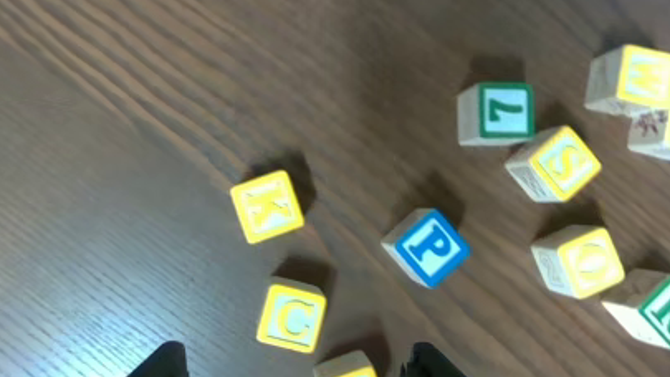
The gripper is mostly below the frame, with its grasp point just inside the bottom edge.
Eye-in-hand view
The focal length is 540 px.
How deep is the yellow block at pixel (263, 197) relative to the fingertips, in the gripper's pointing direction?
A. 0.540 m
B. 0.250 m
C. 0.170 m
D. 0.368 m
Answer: C. 0.170 m
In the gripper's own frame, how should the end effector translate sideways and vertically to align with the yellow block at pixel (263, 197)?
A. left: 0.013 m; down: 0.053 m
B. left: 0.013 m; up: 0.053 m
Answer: A. left: 0.013 m; down: 0.053 m
